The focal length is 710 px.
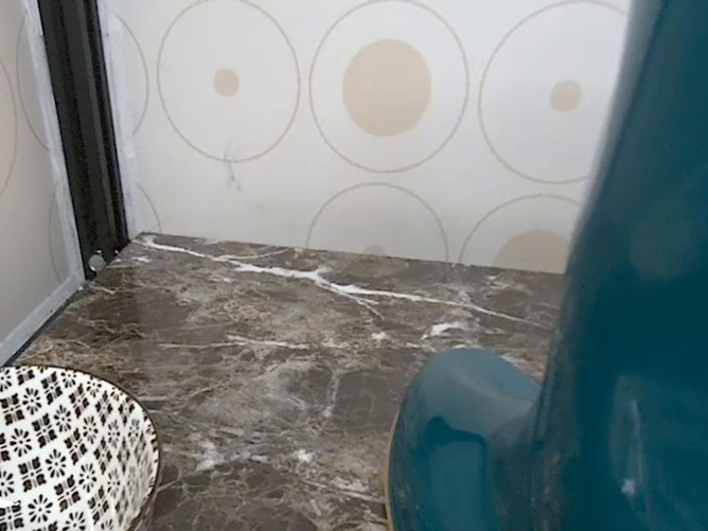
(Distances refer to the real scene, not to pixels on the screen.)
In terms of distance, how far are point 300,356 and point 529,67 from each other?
229mm

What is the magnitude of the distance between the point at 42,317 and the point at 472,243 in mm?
313

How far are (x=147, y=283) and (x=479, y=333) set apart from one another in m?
0.206

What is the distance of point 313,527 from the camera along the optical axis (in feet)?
0.914

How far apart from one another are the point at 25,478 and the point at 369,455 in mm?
146

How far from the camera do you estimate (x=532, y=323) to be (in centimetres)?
42.4

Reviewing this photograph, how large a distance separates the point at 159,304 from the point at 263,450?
0.145m

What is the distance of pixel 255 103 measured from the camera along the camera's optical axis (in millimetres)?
506

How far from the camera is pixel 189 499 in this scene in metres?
0.288

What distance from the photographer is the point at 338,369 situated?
1.232 feet

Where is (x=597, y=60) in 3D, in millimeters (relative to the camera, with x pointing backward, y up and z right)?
(-467, 114, 143)

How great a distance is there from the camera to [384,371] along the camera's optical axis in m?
0.375

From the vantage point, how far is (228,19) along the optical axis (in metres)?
0.486

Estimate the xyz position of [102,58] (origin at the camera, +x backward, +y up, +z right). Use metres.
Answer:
(-0.497, 0.135, -0.180)

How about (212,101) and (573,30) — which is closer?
(573,30)

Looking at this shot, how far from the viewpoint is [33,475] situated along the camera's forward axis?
25.9 cm

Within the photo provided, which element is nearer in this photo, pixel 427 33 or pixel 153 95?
pixel 427 33

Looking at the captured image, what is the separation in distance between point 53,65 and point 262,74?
14.4 cm

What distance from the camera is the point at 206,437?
0.322 meters

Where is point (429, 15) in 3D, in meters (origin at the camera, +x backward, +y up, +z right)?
(-0.470, 0.144, 0.043)
